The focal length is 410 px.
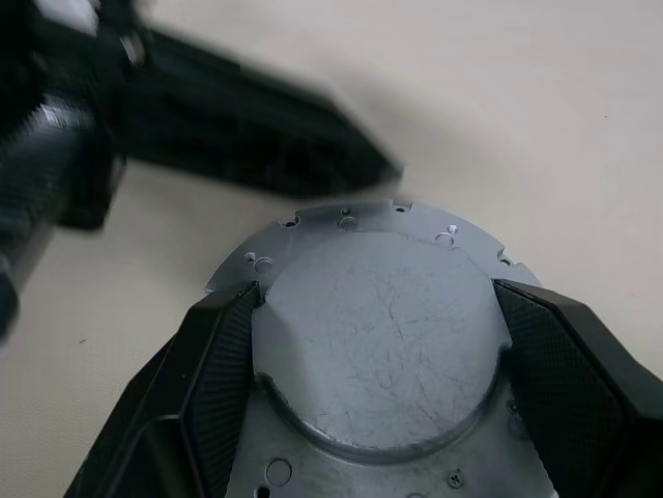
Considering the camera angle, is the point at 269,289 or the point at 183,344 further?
the point at 269,289

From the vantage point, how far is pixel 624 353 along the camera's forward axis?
0.209ft

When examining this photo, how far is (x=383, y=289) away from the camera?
0.096 metres

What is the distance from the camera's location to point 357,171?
11.2 cm

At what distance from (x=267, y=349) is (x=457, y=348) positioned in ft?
0.134

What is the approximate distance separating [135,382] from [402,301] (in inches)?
2.27

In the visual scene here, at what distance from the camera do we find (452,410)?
0.263 ft

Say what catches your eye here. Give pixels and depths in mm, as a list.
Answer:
- lid [378,301]: 95 mm

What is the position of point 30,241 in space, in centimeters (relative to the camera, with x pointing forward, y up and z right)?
(6.8, 0.2, -5.1)

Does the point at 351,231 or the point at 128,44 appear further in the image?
the point at 351,231

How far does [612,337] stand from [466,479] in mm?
37

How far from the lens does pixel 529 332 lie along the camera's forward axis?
82 millimetres

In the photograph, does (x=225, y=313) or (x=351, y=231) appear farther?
(x=351, y=231)

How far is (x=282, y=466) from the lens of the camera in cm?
7.8

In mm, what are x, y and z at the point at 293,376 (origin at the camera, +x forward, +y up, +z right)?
(85, -25, -7)

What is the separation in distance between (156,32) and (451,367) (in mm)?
93

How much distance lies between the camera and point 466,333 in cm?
9.0

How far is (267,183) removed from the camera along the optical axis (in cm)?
10.5
